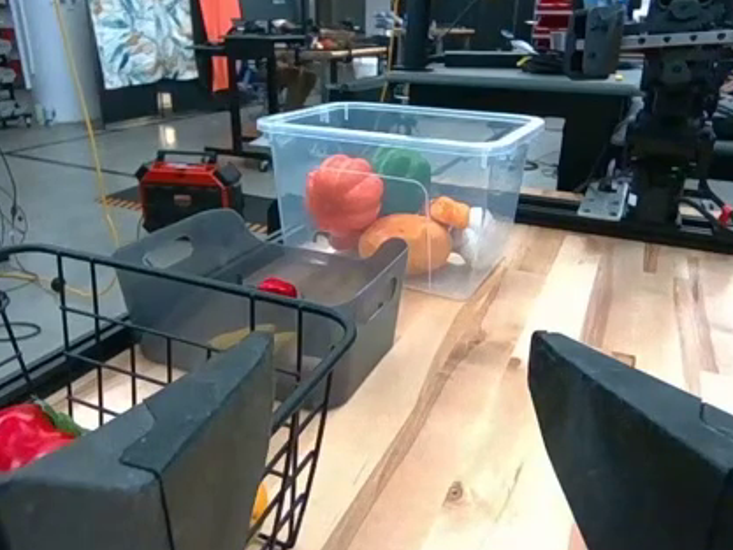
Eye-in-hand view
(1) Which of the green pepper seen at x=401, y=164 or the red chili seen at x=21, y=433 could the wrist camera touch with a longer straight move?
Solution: the green pepper
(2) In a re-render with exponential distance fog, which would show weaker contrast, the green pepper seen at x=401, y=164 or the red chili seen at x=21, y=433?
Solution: the green pepper
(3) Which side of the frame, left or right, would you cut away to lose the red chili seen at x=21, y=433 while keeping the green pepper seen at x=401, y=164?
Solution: left
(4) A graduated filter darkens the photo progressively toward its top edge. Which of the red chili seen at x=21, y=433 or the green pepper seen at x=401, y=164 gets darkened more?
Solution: the green pepper
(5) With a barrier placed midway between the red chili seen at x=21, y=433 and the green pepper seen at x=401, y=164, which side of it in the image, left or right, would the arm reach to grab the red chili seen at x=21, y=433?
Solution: left
